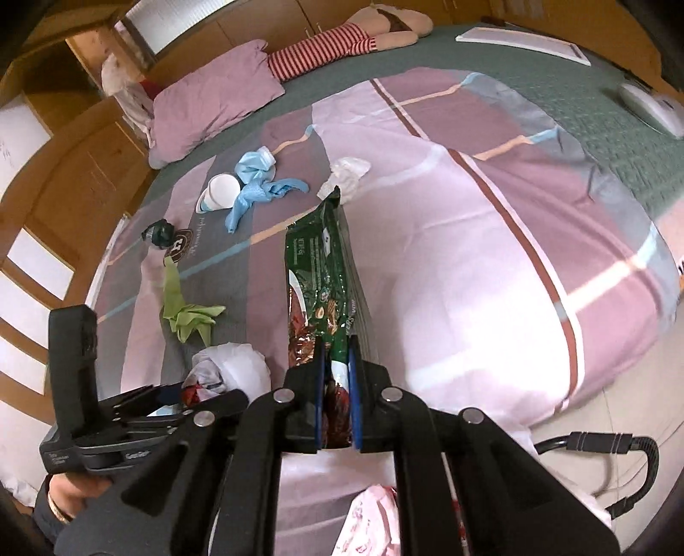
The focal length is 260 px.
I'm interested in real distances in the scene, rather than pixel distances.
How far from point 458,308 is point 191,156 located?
86.7 centimetres

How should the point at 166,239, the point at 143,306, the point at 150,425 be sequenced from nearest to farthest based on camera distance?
1. the point at 150,425
2. the point at 143,306
3. the point at 166,239

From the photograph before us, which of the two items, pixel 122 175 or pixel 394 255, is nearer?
pixel 394 255

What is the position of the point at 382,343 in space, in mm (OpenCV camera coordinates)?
(32, 49, 189)

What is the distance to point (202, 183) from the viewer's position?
0.494 m

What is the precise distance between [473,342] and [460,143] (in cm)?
24.3

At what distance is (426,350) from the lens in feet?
0.572

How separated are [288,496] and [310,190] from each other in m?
0.327

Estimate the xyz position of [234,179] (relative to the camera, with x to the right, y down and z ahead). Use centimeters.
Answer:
(-14.9, -14.0, 33.7)

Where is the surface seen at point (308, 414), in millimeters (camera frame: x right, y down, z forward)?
(-10, 43, 74)

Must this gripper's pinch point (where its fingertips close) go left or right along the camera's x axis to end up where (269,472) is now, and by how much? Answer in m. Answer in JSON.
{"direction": "left", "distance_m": 0.017}

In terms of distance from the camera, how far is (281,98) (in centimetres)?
65.4

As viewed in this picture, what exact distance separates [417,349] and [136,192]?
106.5 cm

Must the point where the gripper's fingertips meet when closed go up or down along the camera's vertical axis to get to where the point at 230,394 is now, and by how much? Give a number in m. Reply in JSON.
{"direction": "down", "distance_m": 0.045}

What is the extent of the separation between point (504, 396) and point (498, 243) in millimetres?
122

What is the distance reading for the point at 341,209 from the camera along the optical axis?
27.7 centimetres

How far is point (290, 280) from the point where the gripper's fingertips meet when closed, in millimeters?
52

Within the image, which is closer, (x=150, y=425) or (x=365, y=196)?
(x=150, y=425)

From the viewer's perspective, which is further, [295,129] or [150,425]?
[295,129]

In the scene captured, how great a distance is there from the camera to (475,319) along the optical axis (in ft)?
0.562

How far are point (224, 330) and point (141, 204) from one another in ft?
2.570

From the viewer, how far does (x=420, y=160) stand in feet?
0.873

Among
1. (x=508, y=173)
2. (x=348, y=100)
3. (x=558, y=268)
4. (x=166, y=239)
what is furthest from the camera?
(x=348, y=100)

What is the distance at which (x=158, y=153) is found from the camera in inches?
29.74

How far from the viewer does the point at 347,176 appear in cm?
27.1

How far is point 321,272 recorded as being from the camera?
14.5 cm

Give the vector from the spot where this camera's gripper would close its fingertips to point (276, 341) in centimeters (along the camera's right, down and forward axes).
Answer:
(-5.6, 2.0, 9.3)
